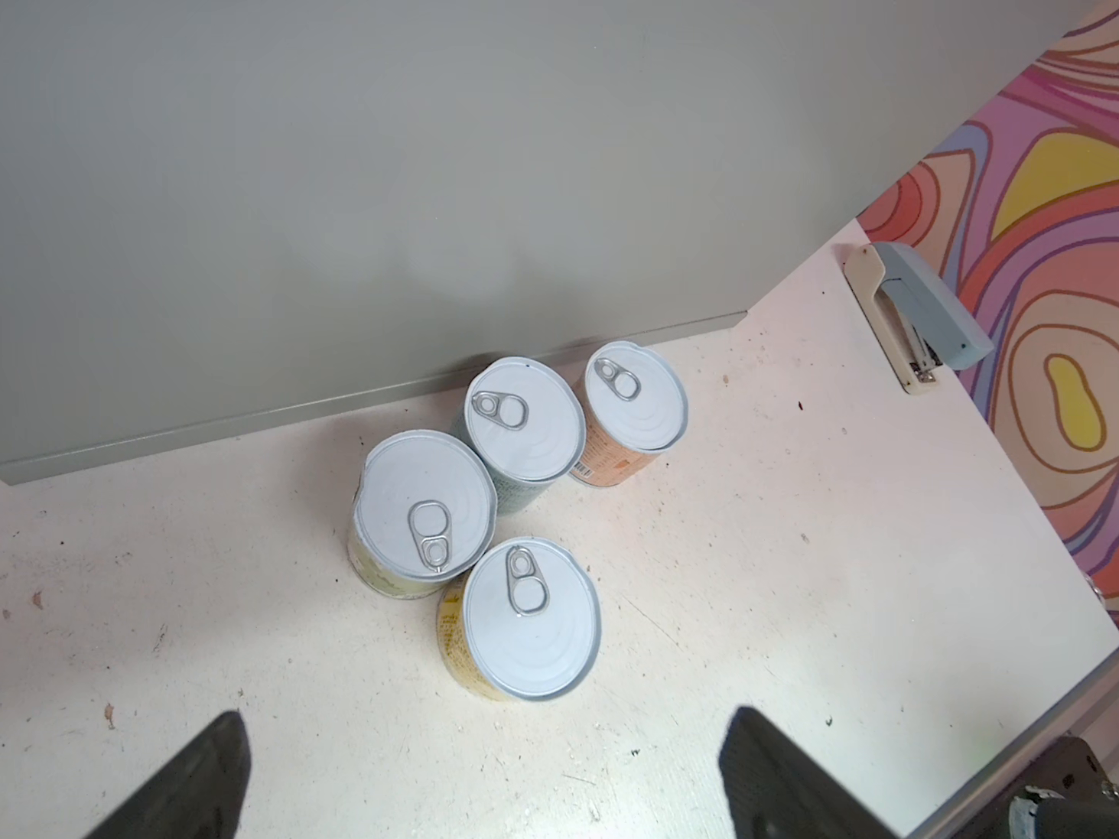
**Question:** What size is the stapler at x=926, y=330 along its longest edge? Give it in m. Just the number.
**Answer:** 0.137

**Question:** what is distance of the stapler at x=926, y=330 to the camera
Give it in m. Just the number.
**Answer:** 0.495

